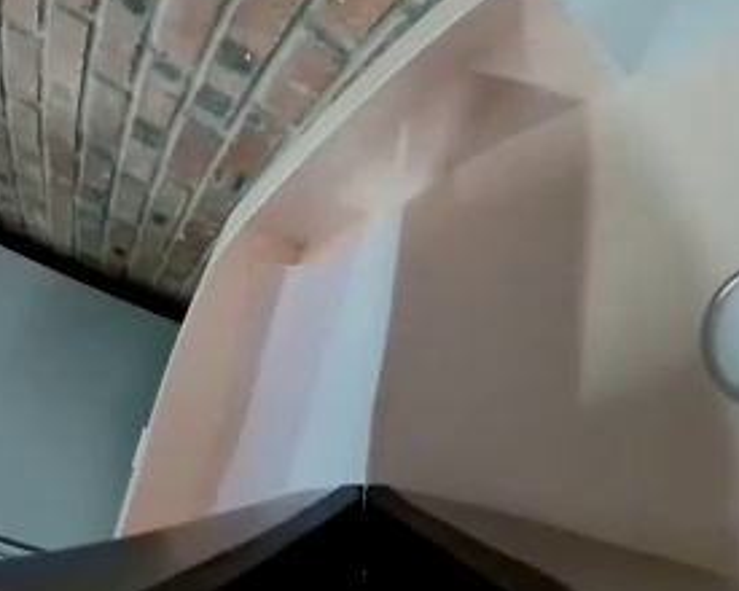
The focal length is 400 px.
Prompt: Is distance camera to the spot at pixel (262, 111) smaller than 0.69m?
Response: yes

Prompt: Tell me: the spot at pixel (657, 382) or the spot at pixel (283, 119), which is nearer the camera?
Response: the spot at pixel (657, 382)

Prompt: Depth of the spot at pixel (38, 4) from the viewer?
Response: around 0.286m

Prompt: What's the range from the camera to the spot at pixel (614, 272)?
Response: around 0.092m

